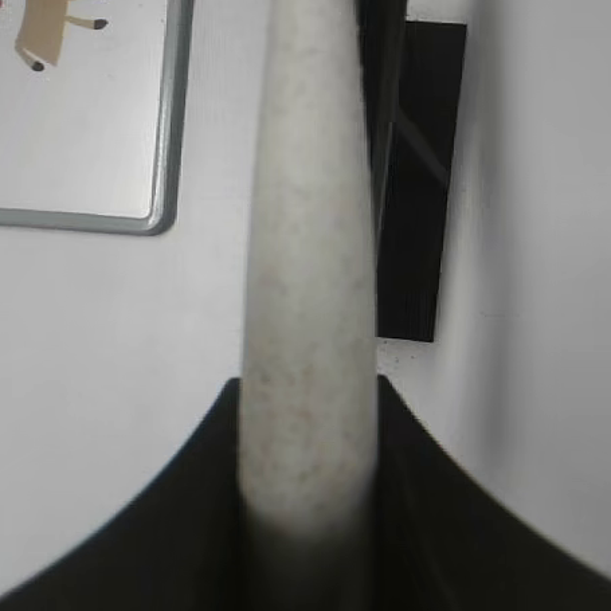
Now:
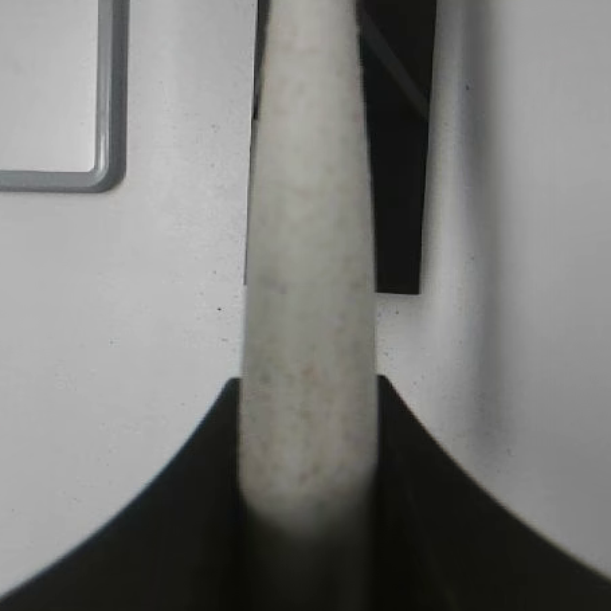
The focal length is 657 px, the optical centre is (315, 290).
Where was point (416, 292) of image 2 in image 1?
[431, 339]
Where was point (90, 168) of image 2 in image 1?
[144, 214]
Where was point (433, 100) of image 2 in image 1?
[453, 169]
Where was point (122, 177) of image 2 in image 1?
[172, 224]
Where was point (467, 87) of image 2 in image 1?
[485, 160]
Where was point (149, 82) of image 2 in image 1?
[201, 141]
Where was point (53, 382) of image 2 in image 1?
[97, 404]
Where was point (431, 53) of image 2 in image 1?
[454, 128]
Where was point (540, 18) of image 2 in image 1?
[551, 103]
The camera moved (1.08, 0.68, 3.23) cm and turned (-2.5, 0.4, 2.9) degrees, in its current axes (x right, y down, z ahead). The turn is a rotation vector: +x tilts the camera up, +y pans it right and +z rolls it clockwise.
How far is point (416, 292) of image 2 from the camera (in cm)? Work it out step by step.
Match in image 1: (431, 339)
Lens distortion: small
With the camera's turn undone = (431, 339) rotated by (2.5, -0.4, -2.9) degrees = (428, 304)
Disparity in x = 428 - 416 = 12 px
Pixels from centre = 428 - 315 = 113 px
Depth = (focal length · move right - pixels from centre · move ahead) / disparity = (657 · 1.08 - 113 · 3.23) / 12 = (709.56 - 364.99) / 12 = 344.57 / 12 = 28.7 cm
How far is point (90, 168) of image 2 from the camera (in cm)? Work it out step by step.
Match in image 1: (144, 214)
Lens distortion: small
With the camera's turn undone = (144, 214) rotated by (2.5, -0.4, -2.9) degrees = (134, 194)
Disparity in x = 134 - 90 = 44 px
Pixels from centre = 134 - 315 = -181 px
Depth = (focal length · move right - pixels from centre · move ahead) / disparity = (657 · 1.08 - (-181) · 3.23) / 44 = (709.56 - (-584.63)) / 44 = 1294.19 / 44 = 29.4 cm
